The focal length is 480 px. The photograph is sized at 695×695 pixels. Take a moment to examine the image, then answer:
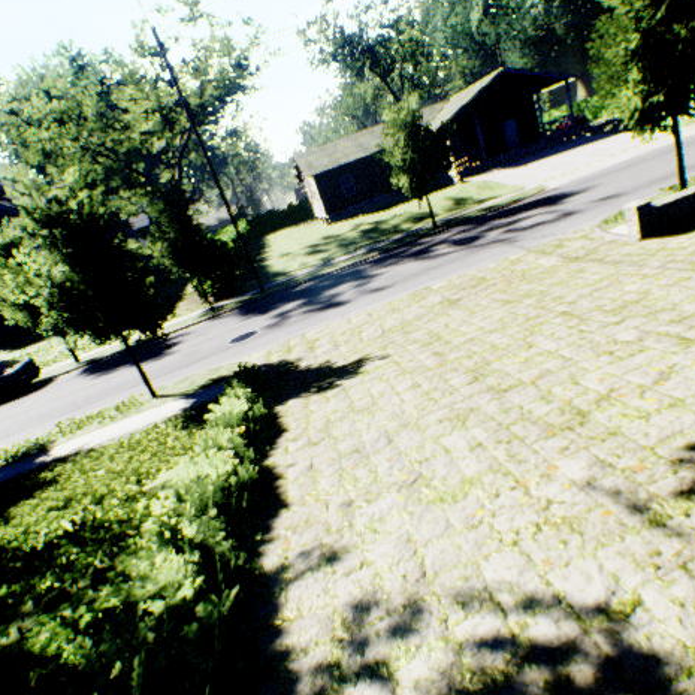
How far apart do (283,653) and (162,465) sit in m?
5.66

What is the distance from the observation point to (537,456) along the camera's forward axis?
15.6 ft

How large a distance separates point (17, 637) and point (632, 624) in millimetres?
5328

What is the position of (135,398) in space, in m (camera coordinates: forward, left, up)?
(14.20, 6.23, -1.50)

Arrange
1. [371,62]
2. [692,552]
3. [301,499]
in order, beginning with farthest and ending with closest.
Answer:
[371,62] → [301,499] → [692,552]

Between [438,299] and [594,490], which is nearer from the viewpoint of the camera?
[594,490]

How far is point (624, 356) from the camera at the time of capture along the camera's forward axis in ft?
20.2

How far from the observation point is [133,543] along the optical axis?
580cm

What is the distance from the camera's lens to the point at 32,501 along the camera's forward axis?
30.4ft

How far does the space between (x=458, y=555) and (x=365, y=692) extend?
1254 millimetres

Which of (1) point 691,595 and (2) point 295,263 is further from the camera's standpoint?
(2) point 295,263

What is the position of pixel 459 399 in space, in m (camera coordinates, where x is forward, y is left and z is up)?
(6.73, -1.59, -0.74)

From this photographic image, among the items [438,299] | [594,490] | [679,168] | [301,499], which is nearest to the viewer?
[594,490]

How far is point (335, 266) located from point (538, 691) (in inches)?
885

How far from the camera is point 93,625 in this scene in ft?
13.6

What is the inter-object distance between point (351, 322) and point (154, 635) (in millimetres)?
11173

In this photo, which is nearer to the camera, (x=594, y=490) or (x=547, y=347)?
(x=594, y=490)

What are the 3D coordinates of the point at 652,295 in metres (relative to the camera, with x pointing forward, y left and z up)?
(7.92, -5.11, 0.88)

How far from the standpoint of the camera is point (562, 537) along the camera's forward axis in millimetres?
3623

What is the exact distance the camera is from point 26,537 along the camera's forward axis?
23.0 ft

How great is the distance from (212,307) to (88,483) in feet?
52.1

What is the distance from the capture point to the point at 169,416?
11809mm

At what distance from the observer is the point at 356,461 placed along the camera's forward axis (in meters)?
6.09
